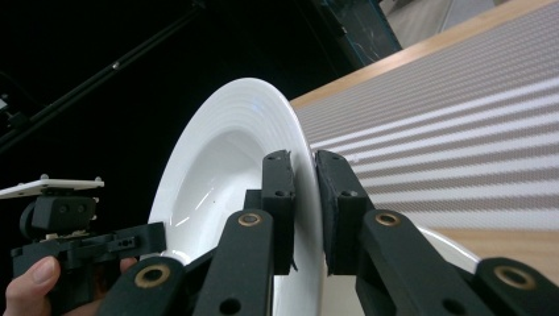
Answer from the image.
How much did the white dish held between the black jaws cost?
The photo can't show what the dish cost, so I can't tell.
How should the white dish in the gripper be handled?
Hold it firmly but gently by the rim, and lower it slowly so it doesn't chip or slip.
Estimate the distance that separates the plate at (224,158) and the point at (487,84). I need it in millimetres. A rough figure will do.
269 mm
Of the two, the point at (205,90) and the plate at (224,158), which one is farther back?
the point at (205,90)
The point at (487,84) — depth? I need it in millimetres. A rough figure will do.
282 mm
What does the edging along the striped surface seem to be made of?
Light-coloured wood, by the look of it.
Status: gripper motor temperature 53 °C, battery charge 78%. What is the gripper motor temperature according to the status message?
The gripper motor temperature is 53 °C.
